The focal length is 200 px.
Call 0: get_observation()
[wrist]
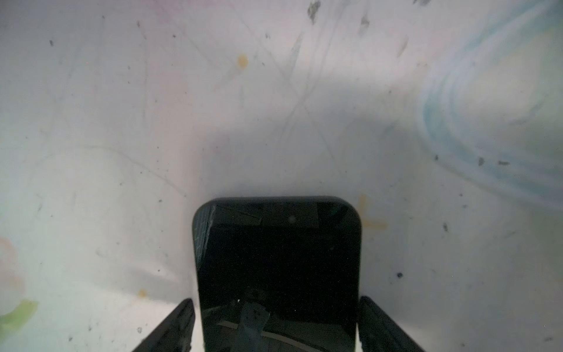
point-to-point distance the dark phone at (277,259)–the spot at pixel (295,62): 0.079 meters.
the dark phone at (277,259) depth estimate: 0.089 meters.
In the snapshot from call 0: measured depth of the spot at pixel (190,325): 0.087 meters.
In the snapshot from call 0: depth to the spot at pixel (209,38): 0.083 meters.
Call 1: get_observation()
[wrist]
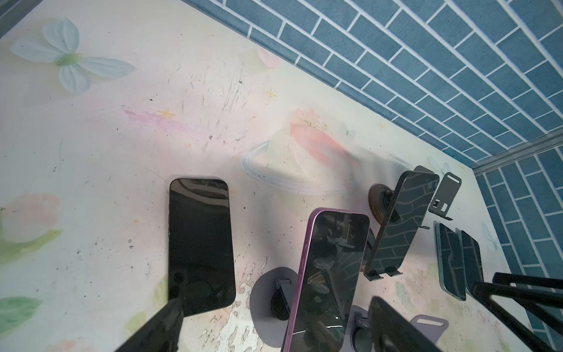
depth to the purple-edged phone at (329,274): 0.184 meters.
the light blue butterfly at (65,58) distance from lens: 0.255 meters.
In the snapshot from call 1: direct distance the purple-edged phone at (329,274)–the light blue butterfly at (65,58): 0.402 meters.
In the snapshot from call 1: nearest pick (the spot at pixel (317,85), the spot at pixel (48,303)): The spot at pixel (48,303).
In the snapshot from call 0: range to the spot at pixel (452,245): 0.090 meters.
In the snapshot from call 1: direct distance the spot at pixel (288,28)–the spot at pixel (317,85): 0.127 meters.
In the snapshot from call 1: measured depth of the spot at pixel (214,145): 0.300 meters.
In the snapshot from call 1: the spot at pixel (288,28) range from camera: 0.435 meters.
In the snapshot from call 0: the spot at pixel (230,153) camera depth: 0.089 meters.
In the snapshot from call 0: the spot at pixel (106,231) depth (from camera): 0.099 meters.
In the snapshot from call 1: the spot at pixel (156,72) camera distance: 0.303 meters.
